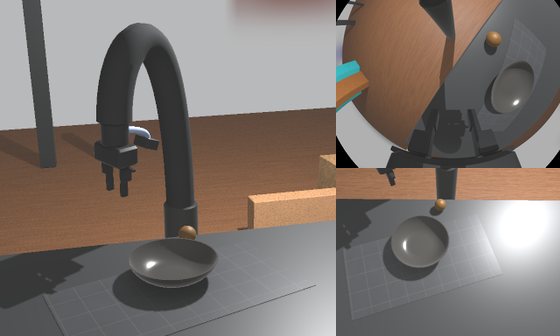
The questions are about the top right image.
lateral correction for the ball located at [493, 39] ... Right.
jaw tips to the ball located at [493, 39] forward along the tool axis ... 8.7 centimeters.
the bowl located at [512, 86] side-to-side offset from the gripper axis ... Right 20.6 centimeters.
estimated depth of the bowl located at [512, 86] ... 21.8 centimeters.
